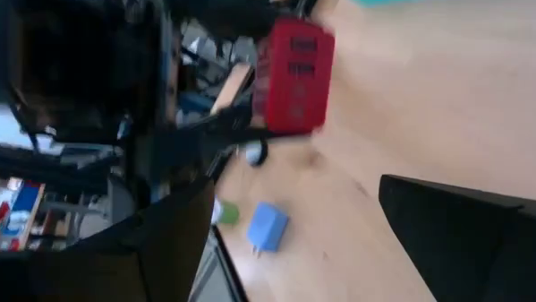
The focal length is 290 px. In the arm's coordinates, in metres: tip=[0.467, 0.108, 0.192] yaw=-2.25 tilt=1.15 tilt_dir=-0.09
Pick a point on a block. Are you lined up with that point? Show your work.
Block: pixel (295, 72)
Going straight down, the gripper lands at: (497, 245)
Error right in the picture: about 0.005 m (measured parallel to the ground, though from here the point appears left of the landing spot)
Error up in the picture: about 0.050 m
Picture right, in the arm's axes = (cos(yaw), sin(yaw)) = (cos(-2.25), sin(-2.25)) = (-0.628, -0.778)
Picture up, in the arm's axes = (-sin(yaw), cos(yaw)) = (0.778, -0.628)
Move = error right * picture right + error up * picture up = 0.005 * (-0.628, -0.778) + 0.050 * (0.778, -0.628) = (0.036, -0.035) m
Goal = tip + move = (0.467, 0.108) + (0.036, -0.035) = (0.503, 0.073) m
Length of the move = sqrt(0.036^2 + (-0.035)^2) = 0.050 m
Lined up (within 0.02 m)? 0.050 >= 0.02, so no
